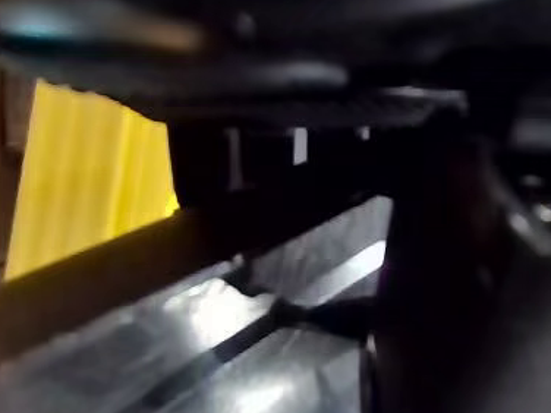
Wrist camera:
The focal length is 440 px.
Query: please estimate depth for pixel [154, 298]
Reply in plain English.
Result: The camera is separated from pixel [154, 298] by 0.068 m.
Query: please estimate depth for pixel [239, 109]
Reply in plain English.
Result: The camera is separated from pixel [239, 109] by 0.059 m.
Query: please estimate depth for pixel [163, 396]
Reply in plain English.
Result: The camera is separated from pixel [163, 396] by 0.073 m.
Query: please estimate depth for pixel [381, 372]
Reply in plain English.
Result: The camera is separated from pixel [381, 372] by 0.065 m.
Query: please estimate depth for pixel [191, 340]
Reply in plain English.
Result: The camera is separated from pixel [191, 340] by 0.072 m.
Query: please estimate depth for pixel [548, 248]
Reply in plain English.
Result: The camera is separated from pixel [548, 248] by 0.038 m.
